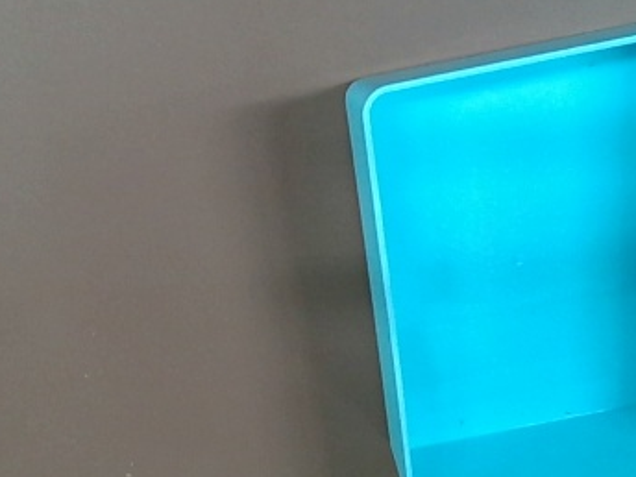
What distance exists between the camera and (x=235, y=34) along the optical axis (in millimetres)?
464

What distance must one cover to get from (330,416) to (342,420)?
11mm

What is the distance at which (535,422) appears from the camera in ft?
1.97

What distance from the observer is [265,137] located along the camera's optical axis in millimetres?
489

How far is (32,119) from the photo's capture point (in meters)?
0.46

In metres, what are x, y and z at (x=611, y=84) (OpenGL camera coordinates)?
(0.198, 0.105, -0.520)

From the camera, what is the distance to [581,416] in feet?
1.99

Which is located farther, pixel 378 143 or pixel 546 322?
pixel 546 322

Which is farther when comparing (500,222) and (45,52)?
(500,222)

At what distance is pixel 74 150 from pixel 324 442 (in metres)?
0.30

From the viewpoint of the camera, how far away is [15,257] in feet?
1.59

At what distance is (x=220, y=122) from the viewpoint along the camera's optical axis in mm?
481

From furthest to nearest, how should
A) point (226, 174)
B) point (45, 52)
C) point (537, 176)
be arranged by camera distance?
1. point (537, 176)
2. point (226, 174)
3. point (45, 52)

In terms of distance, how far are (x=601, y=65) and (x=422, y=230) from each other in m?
0.16

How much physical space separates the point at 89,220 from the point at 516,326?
0.33 metres

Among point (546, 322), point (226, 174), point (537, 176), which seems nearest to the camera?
point (226, 174)

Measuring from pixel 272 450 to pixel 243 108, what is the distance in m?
0.27

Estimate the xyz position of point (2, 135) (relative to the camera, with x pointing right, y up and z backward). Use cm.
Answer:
(-20.9, 6.9, -45.8)

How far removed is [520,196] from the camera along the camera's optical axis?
53.5cm

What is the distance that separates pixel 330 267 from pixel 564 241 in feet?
0.58

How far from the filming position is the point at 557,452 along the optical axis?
0.57 metres

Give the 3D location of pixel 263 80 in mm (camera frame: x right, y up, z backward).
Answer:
(-37, 104, -477)

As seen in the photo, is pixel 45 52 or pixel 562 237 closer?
pixel 45 52
